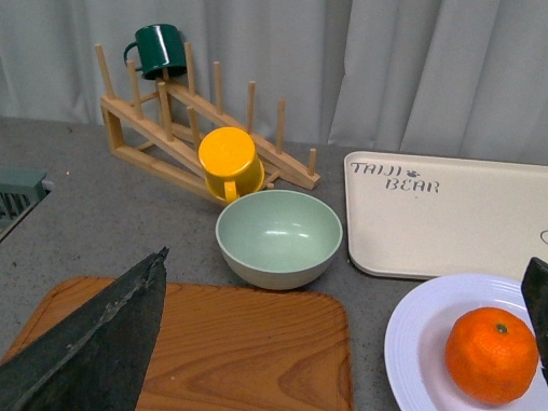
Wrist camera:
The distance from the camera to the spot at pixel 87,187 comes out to 0.634 m.
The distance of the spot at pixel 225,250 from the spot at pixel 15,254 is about 0.263 m.
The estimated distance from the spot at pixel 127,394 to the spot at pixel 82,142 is 0.731 m.
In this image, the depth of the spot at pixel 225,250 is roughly 0.436 m.
